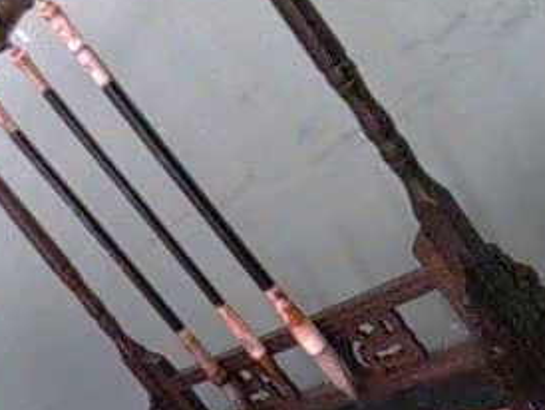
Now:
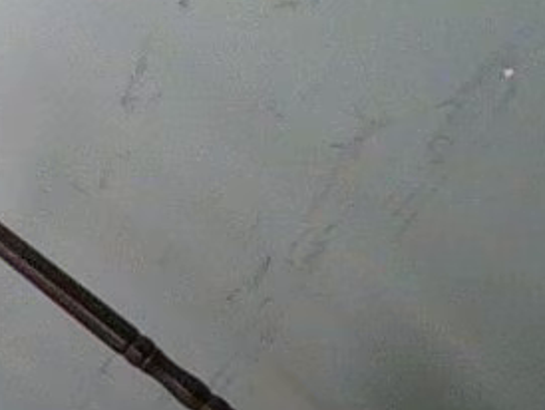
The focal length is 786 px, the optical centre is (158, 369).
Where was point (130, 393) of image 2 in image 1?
[266, 126]
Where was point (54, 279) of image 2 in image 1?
out of view
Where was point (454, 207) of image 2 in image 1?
out of view
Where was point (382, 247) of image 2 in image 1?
out of view
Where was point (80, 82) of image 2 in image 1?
out of view
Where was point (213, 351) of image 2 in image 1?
hidden
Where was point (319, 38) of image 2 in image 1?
out of view
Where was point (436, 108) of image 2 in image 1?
out of view
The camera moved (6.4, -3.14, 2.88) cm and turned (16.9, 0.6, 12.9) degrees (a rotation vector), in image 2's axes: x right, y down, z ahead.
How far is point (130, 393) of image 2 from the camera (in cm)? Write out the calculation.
In image 1: (266, 126)
Lens distortion: small
Corrected for the turn = (266, 126) rotated by (-16.9, -0.6, -12.9) degrees = (224, 348)
Shift in x = 224 − 130 = 94 px
Pixels from centre = 224 − 158 = 66 px
Depth = (focal length × move right − pixels from centre × move ahead) / shift = (786 × 6.4 − 66 × 2.88) / 94 = (5030.4 − 190.08) / 94 = 4840.32 / 94 = 51.5 cm
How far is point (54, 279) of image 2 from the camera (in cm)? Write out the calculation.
In image 1: out of view, so can't triangulate
Depth ≈ 32.7 cm
